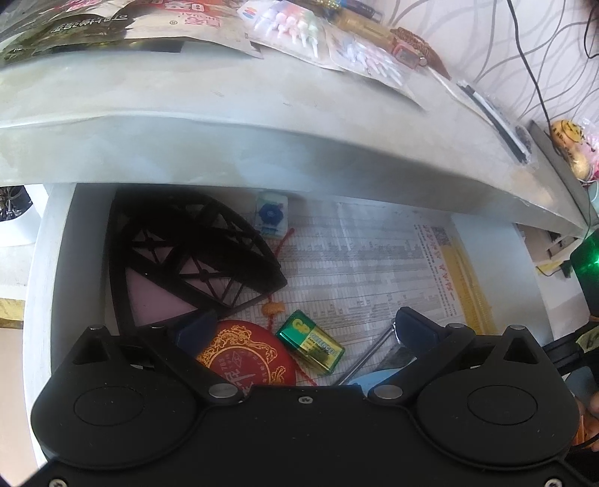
Estimate the real-world distance between the tabletop near (225, 105) and the watch near (408, 49).
(A) 59 mm (B) 117 mm (C) 234 mm
C
Work out how far the watch near (408, 49) is from the camera's viewpoint.
(A) 405 mm (B) 211 mm
B
What's the camera depth reading for the point at (405, 184)?
(A) 247 mm (B) 489 mm (C) 63 mm (D) 125 mm
D
Need depth of the point at (235, 294) from the camera.
(A) 171 mm (B) 317 mm
A
which is deeper the tabletop near (225, 105) or the small blue-flower packet near (271, 217)
(A) the small blue-flower packet (B) the tabletop
A
Would the point at (271, 172) be farther from the viewpoint than the point at (413, 196)?
(A) No (B) Yes
A
